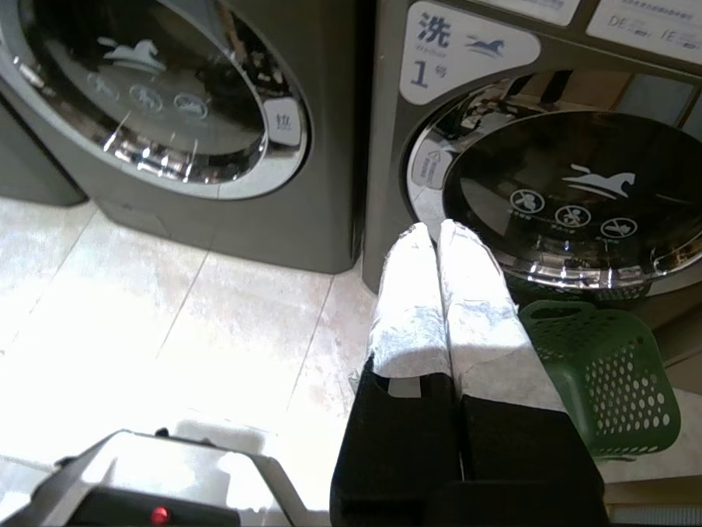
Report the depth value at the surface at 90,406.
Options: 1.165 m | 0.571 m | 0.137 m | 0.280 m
1.165 m
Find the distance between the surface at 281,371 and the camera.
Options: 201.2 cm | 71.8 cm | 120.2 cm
120.2 cm
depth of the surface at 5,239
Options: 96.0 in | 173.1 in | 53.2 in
53.2 in
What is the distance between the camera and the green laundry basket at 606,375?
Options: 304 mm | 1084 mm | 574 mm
1084 mm
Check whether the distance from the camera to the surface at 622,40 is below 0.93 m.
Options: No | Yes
Yes
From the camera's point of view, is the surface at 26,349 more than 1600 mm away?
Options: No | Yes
No
